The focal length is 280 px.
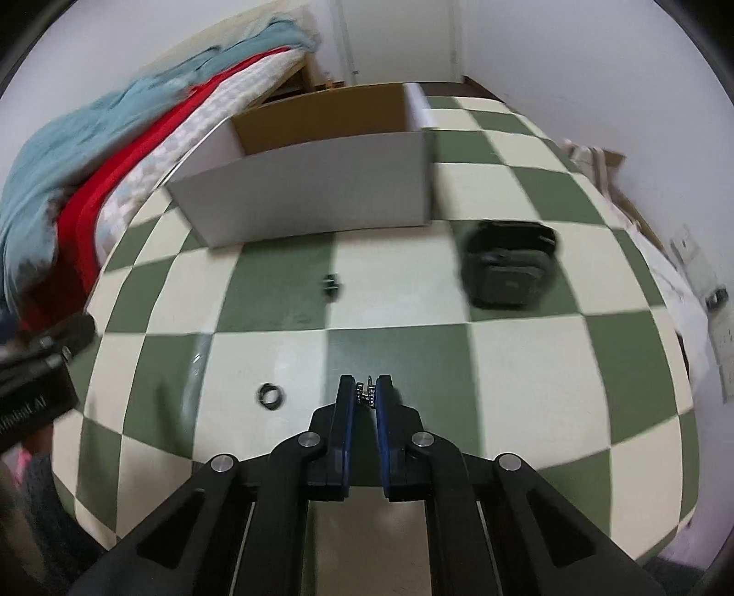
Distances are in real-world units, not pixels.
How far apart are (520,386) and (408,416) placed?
7.3 cm

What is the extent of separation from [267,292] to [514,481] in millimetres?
164

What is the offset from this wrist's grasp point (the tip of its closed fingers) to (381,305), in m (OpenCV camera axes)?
(0.008, -0.040, 0.028)

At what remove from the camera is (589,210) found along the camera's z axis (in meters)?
0.178

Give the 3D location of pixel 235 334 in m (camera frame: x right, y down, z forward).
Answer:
(-0.079, 0.014, 0.159)

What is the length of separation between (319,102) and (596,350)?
284 millimetres

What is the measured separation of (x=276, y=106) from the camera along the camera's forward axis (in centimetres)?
20.1

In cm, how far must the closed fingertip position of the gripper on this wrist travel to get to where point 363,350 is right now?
2.2

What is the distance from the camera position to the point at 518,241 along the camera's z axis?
0.159 metres

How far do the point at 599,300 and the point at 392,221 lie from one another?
5.91 inches

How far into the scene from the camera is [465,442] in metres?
0.114

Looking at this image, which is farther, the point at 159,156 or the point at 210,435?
the point at 159,156

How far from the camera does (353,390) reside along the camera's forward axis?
109 millimetres

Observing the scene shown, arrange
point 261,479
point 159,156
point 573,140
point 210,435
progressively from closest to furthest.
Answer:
1. point 261,479
2. point 210,435
3. point 159,156
4. point 573,140

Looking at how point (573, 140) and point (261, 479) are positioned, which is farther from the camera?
point (573, 140)

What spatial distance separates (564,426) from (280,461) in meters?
0.130

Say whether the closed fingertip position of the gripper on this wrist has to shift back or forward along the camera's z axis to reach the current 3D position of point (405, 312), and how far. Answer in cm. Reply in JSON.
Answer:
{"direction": "forward", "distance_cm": 2.3}

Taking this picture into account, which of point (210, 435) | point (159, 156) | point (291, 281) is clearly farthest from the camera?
point (159, 156)

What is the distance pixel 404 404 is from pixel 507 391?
5.2 cm

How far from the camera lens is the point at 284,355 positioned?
5.85 inches

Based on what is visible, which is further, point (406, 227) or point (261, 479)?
point (406, 227)

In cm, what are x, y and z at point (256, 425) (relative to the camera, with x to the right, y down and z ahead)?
(-5.6, 5.9, 13.0)

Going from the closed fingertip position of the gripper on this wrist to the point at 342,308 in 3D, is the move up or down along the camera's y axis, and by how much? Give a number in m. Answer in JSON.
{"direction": "up", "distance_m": 0.038}

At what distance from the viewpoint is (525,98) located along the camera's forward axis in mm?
949

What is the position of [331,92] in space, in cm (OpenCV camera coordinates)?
(-3.0, -19.2, 19.3)

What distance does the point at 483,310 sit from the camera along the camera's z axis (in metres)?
0.146

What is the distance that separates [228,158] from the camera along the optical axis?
218 millimetres
